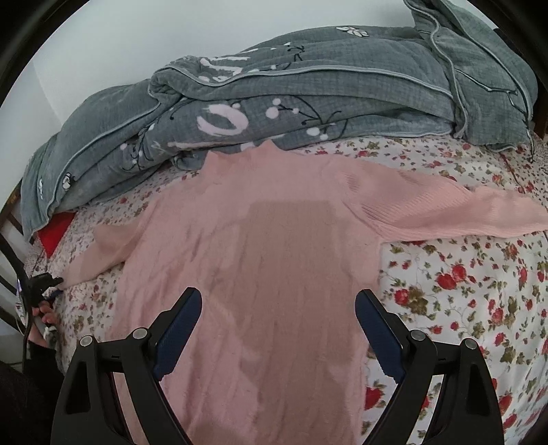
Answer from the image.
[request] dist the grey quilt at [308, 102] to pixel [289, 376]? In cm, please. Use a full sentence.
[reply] The 3D distance between the grey quilt at [308, 102] and pixel [289, 376] comes to 37.6 centimeters.
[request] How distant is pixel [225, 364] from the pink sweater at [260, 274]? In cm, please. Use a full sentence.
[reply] The direct distance between the pink sweater at [260, 274] and pixel [225, 364] works out to 10.0 centimeters.
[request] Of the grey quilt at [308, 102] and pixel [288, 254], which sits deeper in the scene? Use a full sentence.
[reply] Between the grey quilt at [308, 102] and pixel [288, 254], the one lying at greater depth is the grey quilt at [308, 102].
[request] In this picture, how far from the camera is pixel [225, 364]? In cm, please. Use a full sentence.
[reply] The distance from the camera to pixel [225, 364] is 16.4 centimeters.
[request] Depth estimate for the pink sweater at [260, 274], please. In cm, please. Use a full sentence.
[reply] Judging by eye, the pink sweater at [260, 274] is 21.9 centimeters from the camera.
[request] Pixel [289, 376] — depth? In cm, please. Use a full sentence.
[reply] Pixel [289, 376] sits 14.5 centimeters from the camera.
